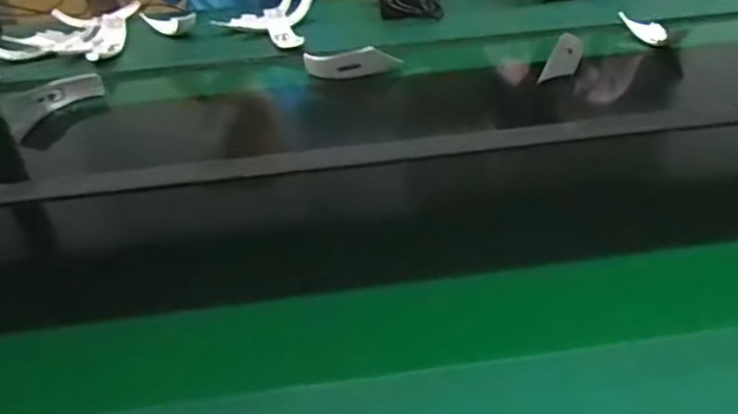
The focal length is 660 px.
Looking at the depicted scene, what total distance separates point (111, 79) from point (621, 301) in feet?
3.612

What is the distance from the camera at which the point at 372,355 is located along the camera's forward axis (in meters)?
0.716

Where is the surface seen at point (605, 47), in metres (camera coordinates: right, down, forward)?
(0.563, -0.381, 1.497)

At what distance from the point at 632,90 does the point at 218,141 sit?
1062mm

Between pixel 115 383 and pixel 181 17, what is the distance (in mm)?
826

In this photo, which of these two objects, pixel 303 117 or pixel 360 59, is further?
pixel 303 117

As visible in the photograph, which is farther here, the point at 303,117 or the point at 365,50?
the point at 303,117

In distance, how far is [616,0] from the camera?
1.435 metres

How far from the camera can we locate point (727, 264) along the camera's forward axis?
66.1cm

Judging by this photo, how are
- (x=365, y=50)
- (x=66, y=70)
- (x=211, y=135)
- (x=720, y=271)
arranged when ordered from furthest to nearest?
1. (x=211, y=135)
2. (x=66, y=70)
3. (x=365, y=50)
4. (x=720, y=271)

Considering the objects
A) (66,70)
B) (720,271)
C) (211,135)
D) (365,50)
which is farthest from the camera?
(211,135)

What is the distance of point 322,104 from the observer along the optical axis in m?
1.691

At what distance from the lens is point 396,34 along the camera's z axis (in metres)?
1.399

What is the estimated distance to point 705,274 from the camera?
666 millimetres

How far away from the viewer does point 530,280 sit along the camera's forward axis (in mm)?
706

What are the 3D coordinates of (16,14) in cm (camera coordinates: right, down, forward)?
(-119.3, -66.8, 242.4)

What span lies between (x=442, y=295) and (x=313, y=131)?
3.654ft

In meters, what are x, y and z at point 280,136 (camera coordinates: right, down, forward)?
(-0.228, -0.191, 1.796)

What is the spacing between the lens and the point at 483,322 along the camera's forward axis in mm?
710

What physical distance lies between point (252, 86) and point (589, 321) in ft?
3.747

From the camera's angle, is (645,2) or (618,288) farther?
(645,2)

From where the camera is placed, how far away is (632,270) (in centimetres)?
68.8

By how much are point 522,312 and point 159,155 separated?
107.9 cm
